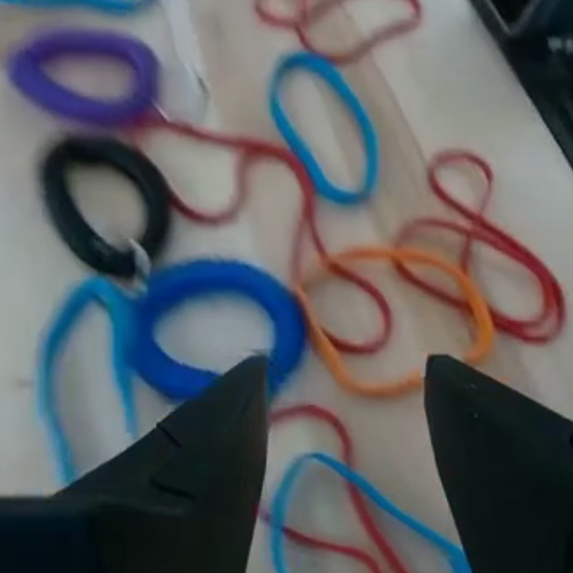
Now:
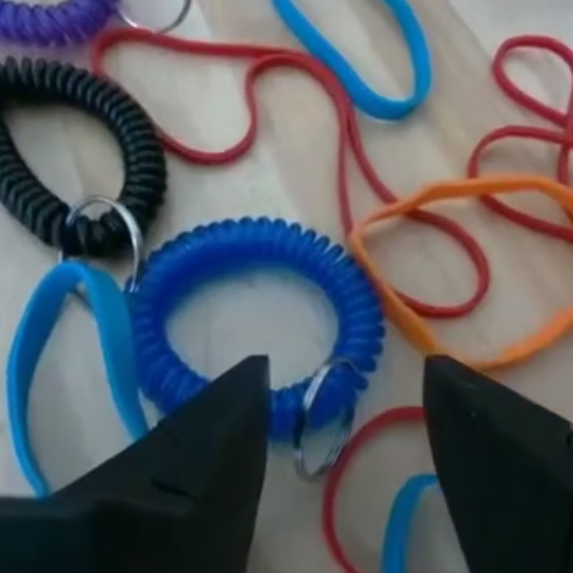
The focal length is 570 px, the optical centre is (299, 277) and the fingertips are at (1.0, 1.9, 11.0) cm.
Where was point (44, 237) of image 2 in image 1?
[84, 258]
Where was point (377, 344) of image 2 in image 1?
[297, 363]
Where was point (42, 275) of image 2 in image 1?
[78, 285]
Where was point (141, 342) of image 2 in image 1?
[137, 337]
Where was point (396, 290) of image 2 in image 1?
[321, 325]
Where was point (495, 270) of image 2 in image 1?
[397, 321]
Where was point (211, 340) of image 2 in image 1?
[184, 342]
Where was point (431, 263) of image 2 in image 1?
[350, 310]
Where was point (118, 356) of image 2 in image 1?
[118, 344]
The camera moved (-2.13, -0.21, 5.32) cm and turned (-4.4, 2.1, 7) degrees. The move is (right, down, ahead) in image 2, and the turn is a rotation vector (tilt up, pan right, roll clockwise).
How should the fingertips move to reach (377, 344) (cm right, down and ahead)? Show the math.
Same point in image 1: (297, 363)
Lens distortion: small
With the camera's turn undone = (297, 363) rotated by (4.4, -2.1, -7) degrees = (284, 320)
Parallax in x = 284 − 377 = -93 px
Pixels from centre = 284 − 299 = -15 px
Depth = (focal length × move right − pixels from centre × move ahead) / parallax = (570 × (-2.13) − (-15) × 5.32) / (-93) = (-1214.1 − (-79.8)) / (-93) = -1134.3 / (-93) = 12.2 cm
Right of the camera = (x − centre x) × depth / focal length = (377 − 299) × 12.2 / 570 = 1.7 cm
Down from the camera = (y − centre y) × depth / focal length = (344 − 277) × 12.2 / 570 = 1.4 cm
From the fingertips = (right, down, depth) − fingertips = (1.7, 1.4, 12.2) − (1.0, 1.9, 11.0) = (0.7, -0.5, 1.2) cm
Between the fingers? maybe
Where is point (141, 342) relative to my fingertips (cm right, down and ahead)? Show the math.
Same point in image 1: (137, 337)
Lens distortion: small
With the camera's turn undone = (137, 337) rotated by (4.4, -2.1, -7) degrees = (121, 314)
Parallax in y = 314 − 342 = -28 px
Pixels from centre = 314 − 277 = 37 px
Depth = (focal length × move down − pixels from centre × move ahead) / parallax = (570 × (-0.21) − 37 × 5.32) / (-28) = (-119.7 − 196.84) / (-28) = -316.54 / (-28) = 11.3 cm
Right of the camera = (x − centre x) × depth / focal length = (141 − 299) × 11.3 / 570 = -3.1 cm
Down from the camera = (y − centre y) × depth / focal length = (342 − 277) × 11.3 / 570 = 1.3 cm
From the fingertips = (right, down, depth) − fingertips = (-3.1, 1.3, 11.3) − (1.0, 1.9, 11.0) = (-4.1, -0.6, 0.3) cm
Between the fingers? maybe
